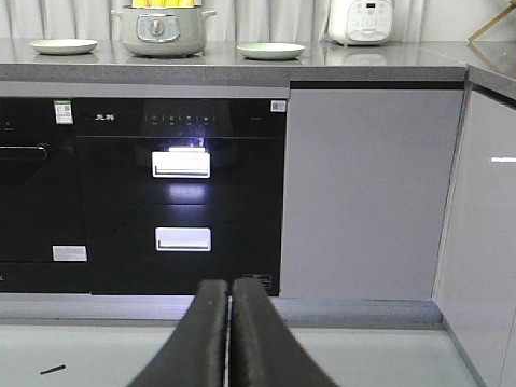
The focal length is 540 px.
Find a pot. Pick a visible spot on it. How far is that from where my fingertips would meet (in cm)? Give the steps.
Where the fingertips would meet: at (230, 320), depth: about 12.0 cm
Pot: at (153, 30), depth: about 146.6 cm
Ahead = object depth - fingertip depth = 146.6 - 12.0 = 134.6 cm
Right of the fingertips: about -20.9 cm
Down from the fingertips: about -45.6 cm
Total distance = sqrt(ahead^2 + right^2 + down^2) = sqrt(134.6^2 + (-20.9)^2 + (-45.6)^2) = 143.6 cm
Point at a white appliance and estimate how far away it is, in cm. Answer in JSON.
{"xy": [362, 0], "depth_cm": 174.3}
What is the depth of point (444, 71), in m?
1.395
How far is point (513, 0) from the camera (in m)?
1.812
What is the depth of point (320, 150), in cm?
149.3
